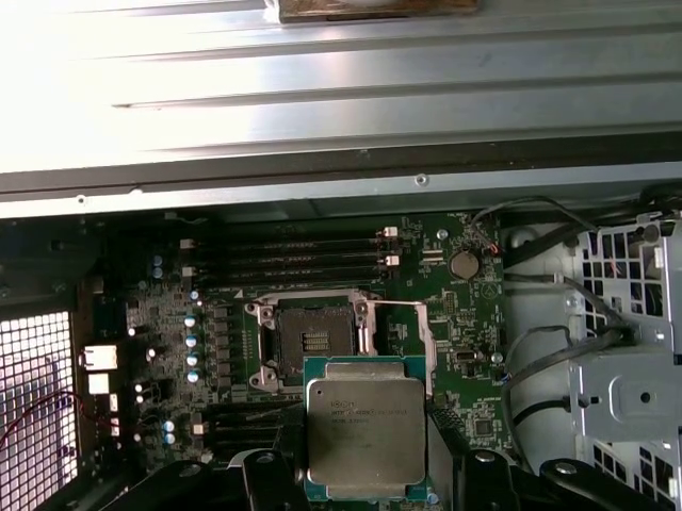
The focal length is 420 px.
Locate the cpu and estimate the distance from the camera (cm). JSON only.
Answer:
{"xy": [364, 437], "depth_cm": 15.0}

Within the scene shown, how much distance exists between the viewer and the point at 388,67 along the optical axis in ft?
1.066

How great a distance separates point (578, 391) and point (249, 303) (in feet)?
0.726

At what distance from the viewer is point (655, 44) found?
0.319 meters

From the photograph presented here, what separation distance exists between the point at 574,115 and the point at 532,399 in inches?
8.66

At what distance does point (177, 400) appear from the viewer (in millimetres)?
318

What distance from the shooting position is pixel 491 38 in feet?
1.065

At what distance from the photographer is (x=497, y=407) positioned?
0.314 meters

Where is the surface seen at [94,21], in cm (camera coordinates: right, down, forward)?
(-19.5, -18.9, 32.9)

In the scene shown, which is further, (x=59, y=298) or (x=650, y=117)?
(x=650, y=117)

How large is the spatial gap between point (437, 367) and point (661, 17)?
318 millimetres

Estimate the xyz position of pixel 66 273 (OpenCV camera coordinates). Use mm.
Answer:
(-167, 7, 254)

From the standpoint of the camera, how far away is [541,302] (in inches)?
12.90

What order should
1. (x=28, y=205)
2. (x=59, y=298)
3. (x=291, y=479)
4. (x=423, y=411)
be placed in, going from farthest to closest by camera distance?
(x=59, y=298) > (x=28, y=205) > (x=423, y=411) > (x=291, y=479)

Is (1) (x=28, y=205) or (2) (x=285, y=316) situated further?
(2) (x=285, y=316)

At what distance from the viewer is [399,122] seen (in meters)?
0.323

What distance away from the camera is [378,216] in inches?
12.38

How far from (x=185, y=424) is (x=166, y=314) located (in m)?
0.084
